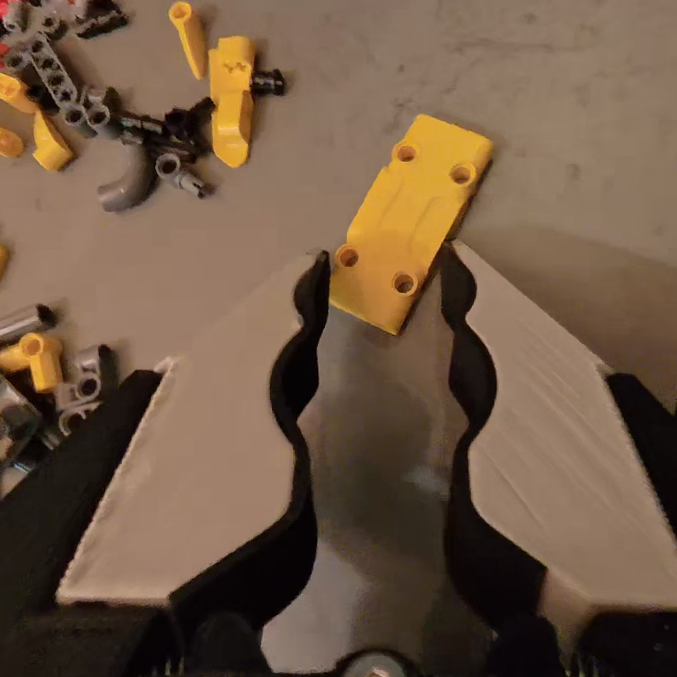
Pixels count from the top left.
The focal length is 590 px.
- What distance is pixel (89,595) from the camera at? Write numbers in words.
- seven centimetres
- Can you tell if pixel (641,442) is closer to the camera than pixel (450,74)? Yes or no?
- yes
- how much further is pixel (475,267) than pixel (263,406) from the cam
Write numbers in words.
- three centimetres
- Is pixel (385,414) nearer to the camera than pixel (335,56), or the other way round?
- pixel (385,414)
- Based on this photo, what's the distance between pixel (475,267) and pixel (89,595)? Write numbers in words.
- nine centimetres
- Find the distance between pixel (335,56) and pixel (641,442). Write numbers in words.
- fourteen centimetres
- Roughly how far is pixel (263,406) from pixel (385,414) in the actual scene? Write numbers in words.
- six centimetres
